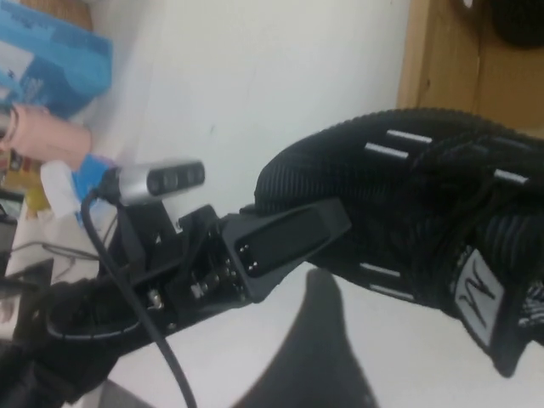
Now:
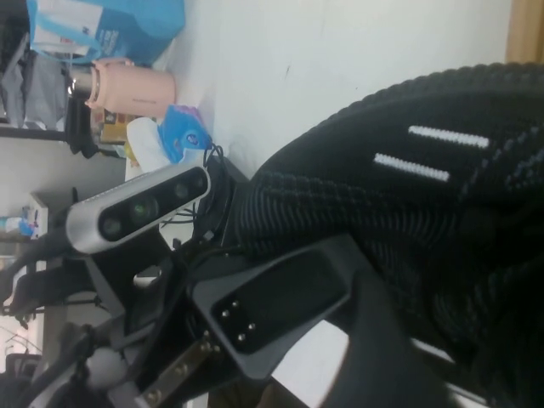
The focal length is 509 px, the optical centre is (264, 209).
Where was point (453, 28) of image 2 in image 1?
[352, 103]
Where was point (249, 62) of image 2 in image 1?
[174, 120]
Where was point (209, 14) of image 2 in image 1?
[138, 79]
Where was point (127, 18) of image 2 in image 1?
[56, 71]
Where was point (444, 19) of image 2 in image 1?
[346, 96]
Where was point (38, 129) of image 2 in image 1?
out of view
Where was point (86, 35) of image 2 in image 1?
[11, 78]
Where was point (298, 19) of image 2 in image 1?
[225, 89]
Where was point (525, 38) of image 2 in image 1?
[409, 94]
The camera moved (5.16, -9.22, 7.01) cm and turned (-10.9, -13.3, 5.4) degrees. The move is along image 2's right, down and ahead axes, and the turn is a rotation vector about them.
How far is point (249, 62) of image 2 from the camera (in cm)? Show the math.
In image 1: (174, 120)
Lens distortion: small
Corrected for the turn = (174, 120) rotated by (10.9, 13.3, -5.4) degrees = (279, 21)
Parallax in y = 21 - 62 = -41 px
Pixels from centre = 21 - 209 = -188 px
Depth = (focal length × move down - pixels from centre × move ahead) / parallax = (509 × (-9.22) - (-188) × 7.01) / (-41) = (-4692.98 - (-1317.88)) / (-41) = -3375.1 / (-41) = 82.3 cm
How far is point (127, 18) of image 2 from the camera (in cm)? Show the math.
In image 1: (56, 71)
Lens distortion: small
Corrected for the turn = (56, 71) rotated by (10.9, 13.3, -5.4) degrees = (159, -11)
Parallax in x = 159 - 127 = 32 px
Pixels from centre = 159 - 264 = -105 px
Depth = (focal length × move right - pixels from centre × move ahead) / parallax = (509 × 5.16 - (-105) × 7.01) / 32 = (2626.44 - (-736.05)) / 32 = 3362.49 / 32 = 105.1 cm
